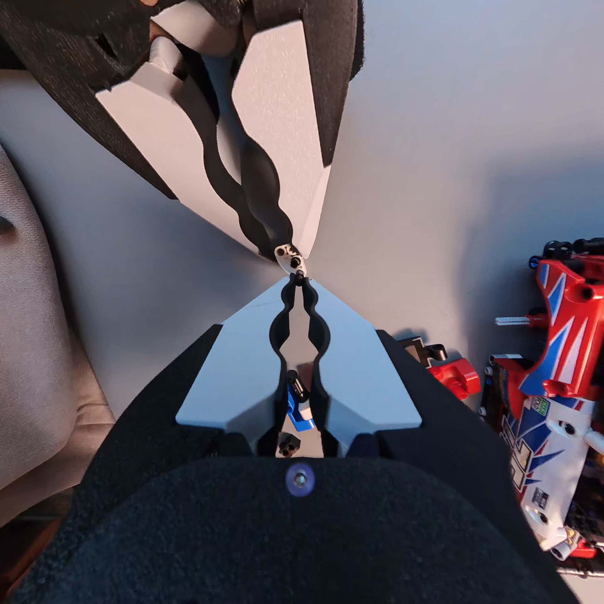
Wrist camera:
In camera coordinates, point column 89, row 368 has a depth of 21.5 cm.
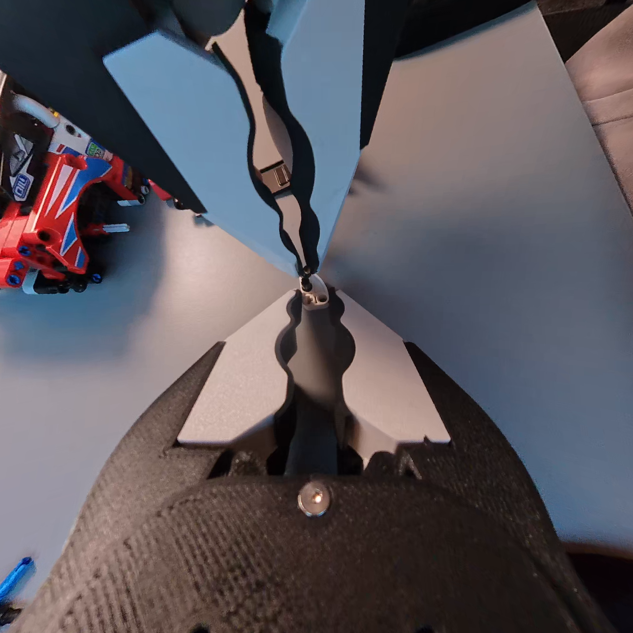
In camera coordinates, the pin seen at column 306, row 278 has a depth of 15.0 cm.
